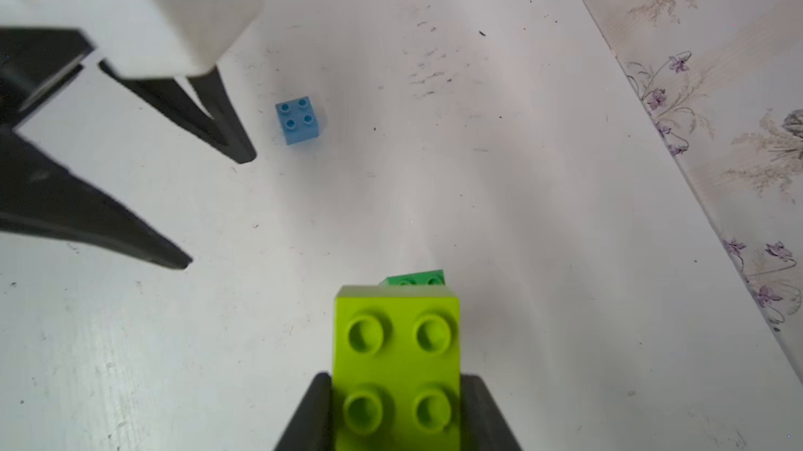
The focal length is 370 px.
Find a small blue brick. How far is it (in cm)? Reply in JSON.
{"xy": [298, 119], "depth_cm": 33.7}
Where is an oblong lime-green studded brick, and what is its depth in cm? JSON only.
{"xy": [396, 341], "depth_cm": 8.4}
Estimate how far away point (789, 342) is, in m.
0.410
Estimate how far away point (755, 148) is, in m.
0.393
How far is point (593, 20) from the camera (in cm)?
48.2
